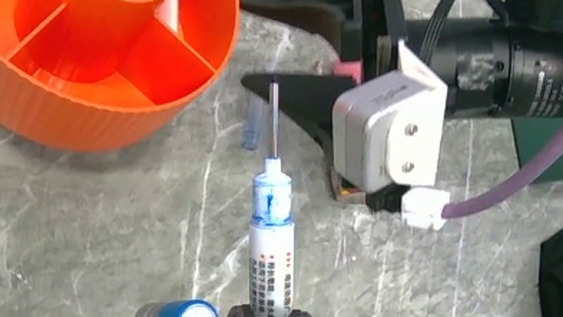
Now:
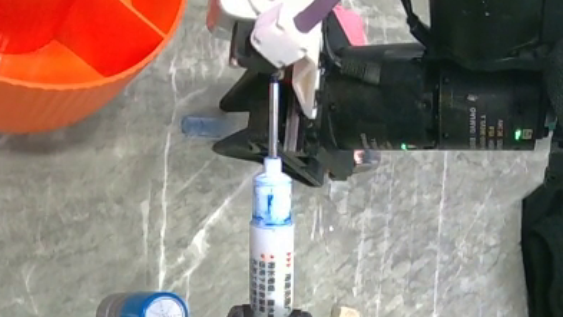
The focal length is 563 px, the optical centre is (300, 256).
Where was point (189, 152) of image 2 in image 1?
[227, 179]
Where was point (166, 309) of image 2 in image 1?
[200, 315]
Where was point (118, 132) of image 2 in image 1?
[164, 157]
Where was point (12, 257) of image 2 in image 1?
[63, 262]
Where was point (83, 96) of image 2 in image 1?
[142, 120]
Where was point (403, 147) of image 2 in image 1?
moved
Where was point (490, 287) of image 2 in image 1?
out of view
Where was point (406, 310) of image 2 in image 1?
out of view
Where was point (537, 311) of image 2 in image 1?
out of view
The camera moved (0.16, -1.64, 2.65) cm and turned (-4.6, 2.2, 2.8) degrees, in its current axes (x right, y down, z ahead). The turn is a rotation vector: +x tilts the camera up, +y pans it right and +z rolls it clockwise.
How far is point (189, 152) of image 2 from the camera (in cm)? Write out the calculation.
In image 1: (227, 179)
Lens distortion: small
Corrected for the turn = (227, 179) rotated by (4.6, -2.2, -2.8) degrees = (199, 136)
Shift in y = 136 - 152 = -16 px
Pixels from centre = 136 - 256 = -120 px
Depth = (focal length * move down - pixels from centre * move ahead) / shift = (563 * (-1.64) - (-120) * 2.65) / (-16) = (-923.32 - (-318)) / (-16) = -605.32 / (-16) = 37.8 cm
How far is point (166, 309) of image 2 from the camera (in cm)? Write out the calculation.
In image 1: (200, 315)
Lens distortion: small
Corrected for the turn = (200, 315) rotated by (4.6, -2.2, -2.8) degrees = (180, 275)
Shift in y = 275 - 309 = -34 px
Pixels from centre = 275 - 256 = 19 px
Depth = (focal length * move down - pixels from centre * move ahead) / shift = (563 * (-1.64) - 19 * 2.65) / (-34) = (-923.32 - 50.35) / (-34) = -973.67 / (-34) = 28.6 cm
